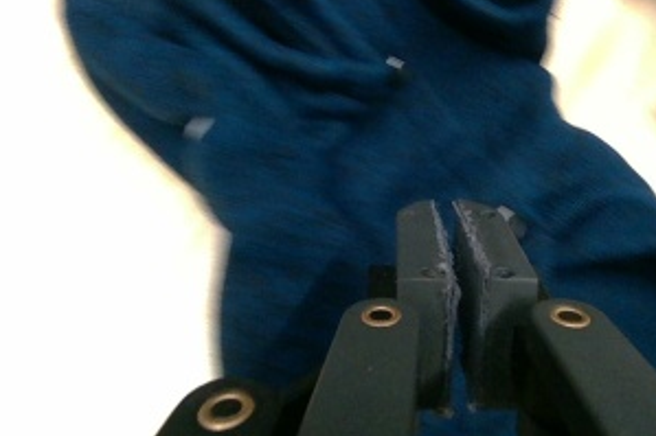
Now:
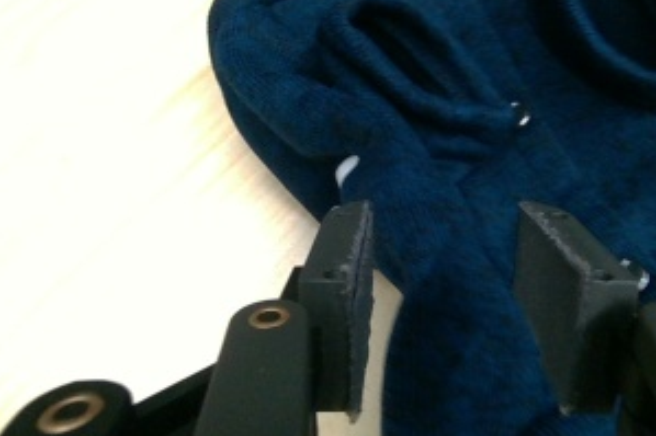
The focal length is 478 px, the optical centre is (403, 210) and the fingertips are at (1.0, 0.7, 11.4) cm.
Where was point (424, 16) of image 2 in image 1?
out of view
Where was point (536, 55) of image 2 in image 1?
[409, 9]
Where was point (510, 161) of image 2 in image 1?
[387, 116]
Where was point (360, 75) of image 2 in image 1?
[206, 30]
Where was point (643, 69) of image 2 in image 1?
[512, 16]
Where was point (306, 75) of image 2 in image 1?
[149, 32]
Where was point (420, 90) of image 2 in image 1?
[277, 45]
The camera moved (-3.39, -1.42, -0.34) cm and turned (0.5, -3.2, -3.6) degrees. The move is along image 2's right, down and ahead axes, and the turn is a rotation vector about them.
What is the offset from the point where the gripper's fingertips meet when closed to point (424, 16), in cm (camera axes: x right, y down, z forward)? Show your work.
Same point in image 1: out of view, so can't triangulate
Estimated depth: about 17.8 cm
Right of the camera = (x - centre x) * depth / focal length = (424 - 403) * 17.8 / 478 = 0.8 cm
Down from the camera = (y - centre y) * depth / focal length = (16 - 210) * 17.8 / 478 = -7.2 cm
Offset = (right, down, depth) - fingertips = (0.8, -7.2, 17.8) - (1.0, 0.7, 11.4) = (-0.2, -7.9, 6.4) cm
If I closed now, would that point be between the fingertips? no
